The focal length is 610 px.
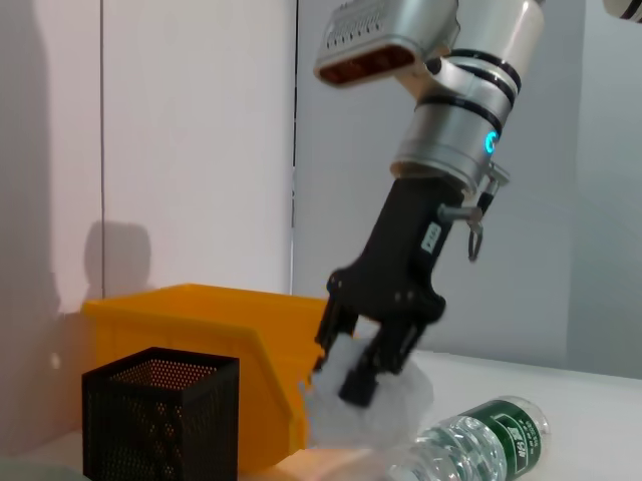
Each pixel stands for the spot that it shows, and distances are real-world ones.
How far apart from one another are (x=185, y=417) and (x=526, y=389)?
0.478 m

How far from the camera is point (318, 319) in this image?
1.861 feet

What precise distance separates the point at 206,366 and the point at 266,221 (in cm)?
46.7

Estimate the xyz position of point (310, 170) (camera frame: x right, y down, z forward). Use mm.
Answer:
(-5, -110, 928)

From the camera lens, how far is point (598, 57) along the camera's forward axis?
1.787 metres

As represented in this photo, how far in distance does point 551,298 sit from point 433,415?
0.970ft

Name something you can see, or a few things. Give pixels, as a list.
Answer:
- ball (376, 422)

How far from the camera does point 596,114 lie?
70.63 inches

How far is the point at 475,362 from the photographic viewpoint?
2.651 feet

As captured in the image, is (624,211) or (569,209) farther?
(624,211)

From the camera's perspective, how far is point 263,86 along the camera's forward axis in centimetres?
83.7

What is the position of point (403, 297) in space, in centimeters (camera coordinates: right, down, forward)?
(5.3, 3.2, 36.0)

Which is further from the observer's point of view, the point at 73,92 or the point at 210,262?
the point at 210,262

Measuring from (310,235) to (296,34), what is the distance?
30.3 cm

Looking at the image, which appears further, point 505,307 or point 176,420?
point 505,307

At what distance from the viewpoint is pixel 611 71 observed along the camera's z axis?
70.11 inches

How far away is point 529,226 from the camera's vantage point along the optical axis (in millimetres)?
820

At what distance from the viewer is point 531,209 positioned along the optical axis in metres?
0.818
